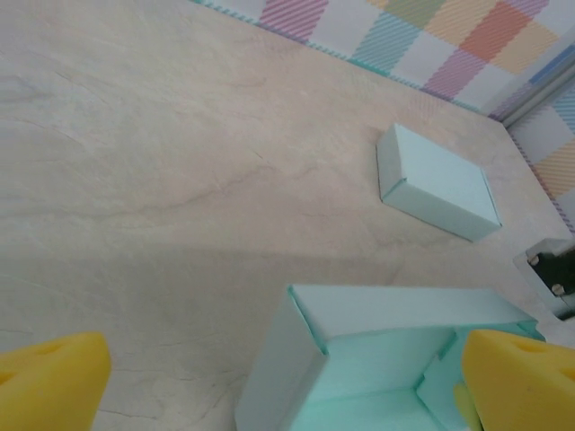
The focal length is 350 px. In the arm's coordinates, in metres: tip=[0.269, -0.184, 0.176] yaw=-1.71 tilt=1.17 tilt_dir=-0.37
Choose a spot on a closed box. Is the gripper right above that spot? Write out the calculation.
Closed box: at (437, 182)
Going straight down, the gripper lands at: (158, 425)
Offset right in the picture ≈ 0.259 m
Offset up in the picture ≈ 0.253 m
Picture right, in the arm's axes = (cos(yaw), sin(yaw)) = (cos(-1.71), sin(-1.71)) = (-0.139, -0.990)
Picture up, in the arm's axes = (-sin(yaw), cos(yaw)) = (0.990, -0.139)
Move = offset right × picture right + offset up × picture up = 0.259 × (-0.139, -0.990) + 0.253 × (0.990, -0.139) = (0.214, -0.292) m
Target = tip + move = (0.269, -0.184) + (0.214, -0.292) = (0.483, -0.476) m
Distance to move = √(0.214² + (-0.292)²) = 0.362 m
Lined up (within 0.02 m)? 0.362 ≥ 0.02, so no
